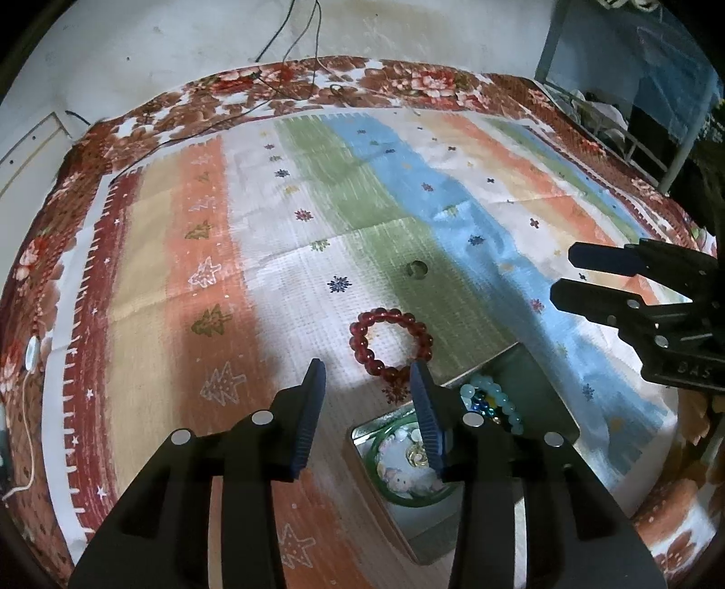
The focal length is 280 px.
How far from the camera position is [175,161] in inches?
15.61

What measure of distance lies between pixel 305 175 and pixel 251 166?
3.91 inches

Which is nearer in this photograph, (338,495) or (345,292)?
(338,495)

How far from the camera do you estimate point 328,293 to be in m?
0.267

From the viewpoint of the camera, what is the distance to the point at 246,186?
0.354m

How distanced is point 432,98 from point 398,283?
795 mm

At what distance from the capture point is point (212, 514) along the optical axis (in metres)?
0.135

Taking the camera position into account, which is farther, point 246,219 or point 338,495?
point 246,219

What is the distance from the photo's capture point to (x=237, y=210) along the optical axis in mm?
322

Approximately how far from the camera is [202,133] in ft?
1.521

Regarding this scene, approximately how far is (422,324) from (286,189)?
260 mm

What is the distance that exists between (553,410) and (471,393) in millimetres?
69

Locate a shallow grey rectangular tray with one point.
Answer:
[550,399]

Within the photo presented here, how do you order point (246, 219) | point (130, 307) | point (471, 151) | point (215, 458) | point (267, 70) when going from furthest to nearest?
point (267, 70) > point (471, 151) > point (246, 219) > point (130, 307) > point (215, 458)

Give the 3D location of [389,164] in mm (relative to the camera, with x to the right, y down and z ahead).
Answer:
(38, -221, 417)

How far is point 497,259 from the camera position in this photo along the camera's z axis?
313 mm

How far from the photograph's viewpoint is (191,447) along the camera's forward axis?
0.061 meters

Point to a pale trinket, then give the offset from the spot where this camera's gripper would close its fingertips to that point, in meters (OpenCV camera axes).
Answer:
(408,475), offset (0.031, 0.095, 0.043)

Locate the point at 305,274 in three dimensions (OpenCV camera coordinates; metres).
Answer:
(-0.062, -0.025, 0.277)
